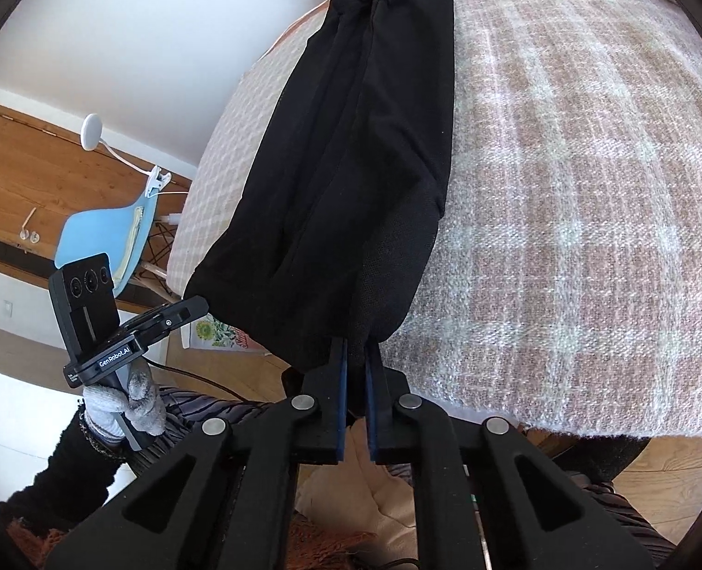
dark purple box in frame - No.
distance from the surface at (435, 95) to the blue chair located at (107, 240) - 48 inches.
depth to the bed cover located at (578, 213) - 3 inches.
lens-to-black trousers located at (347, 166) distance - 6 inches.
the surface at (466, 44) observed depth - 5 inches.
deeper object, the surface at (579, 312) vs the surface at (438, 270) - The surface at (438, 270).
